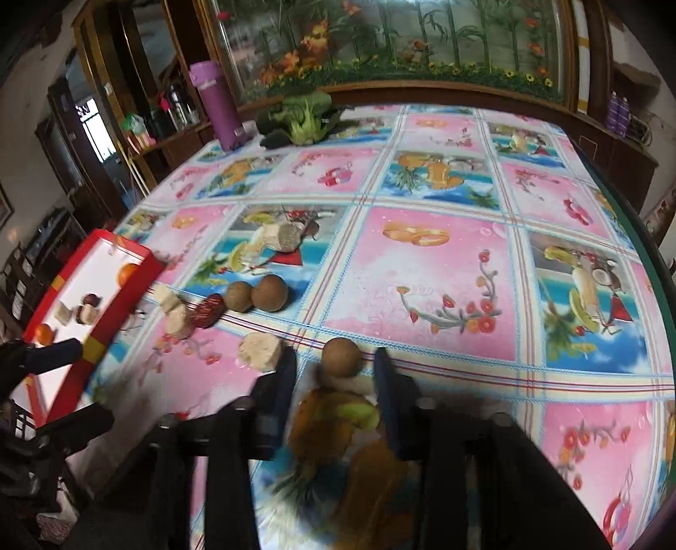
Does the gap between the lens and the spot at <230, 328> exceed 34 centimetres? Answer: No.
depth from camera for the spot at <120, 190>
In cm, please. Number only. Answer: 261.9
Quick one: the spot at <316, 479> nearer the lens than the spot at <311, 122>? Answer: Yes.
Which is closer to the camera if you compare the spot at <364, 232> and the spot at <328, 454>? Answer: spot at <328, 454>
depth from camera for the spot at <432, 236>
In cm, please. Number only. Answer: 19.0
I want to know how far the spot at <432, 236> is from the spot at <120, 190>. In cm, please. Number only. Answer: 423.3
